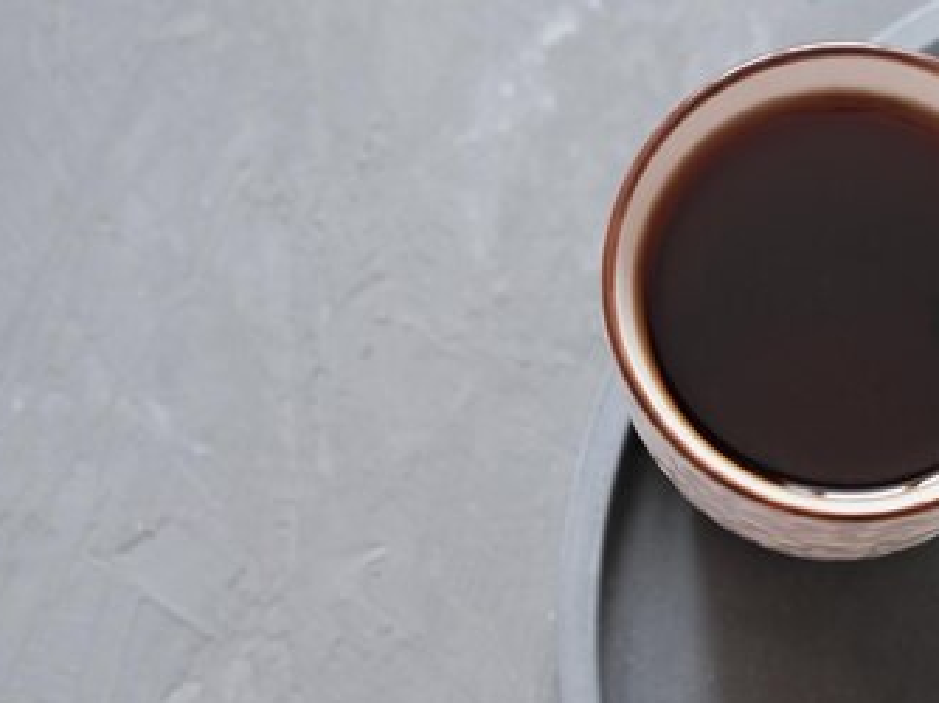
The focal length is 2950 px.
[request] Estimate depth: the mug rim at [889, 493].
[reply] 20.1 in
